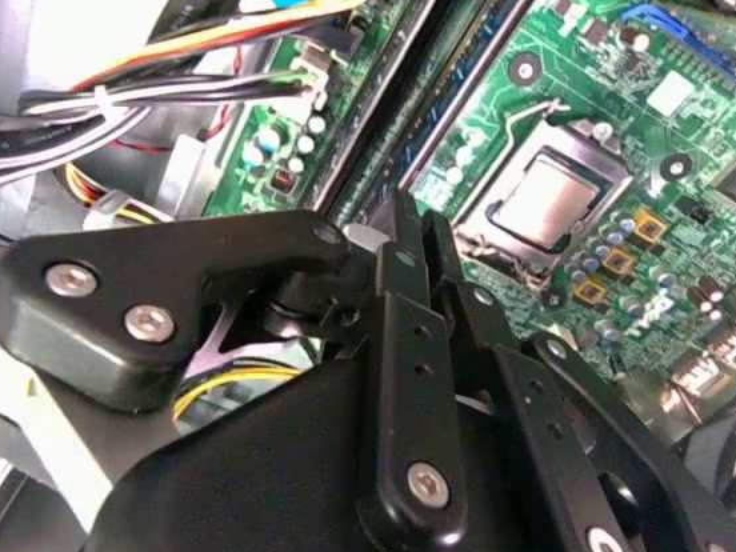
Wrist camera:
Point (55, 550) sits 21 cm from the camera.
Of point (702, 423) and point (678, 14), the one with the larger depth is point (702, 423).
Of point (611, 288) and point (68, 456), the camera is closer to point (68, 456).
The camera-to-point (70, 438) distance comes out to 7 cm.
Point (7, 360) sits 7 cm from the camera.
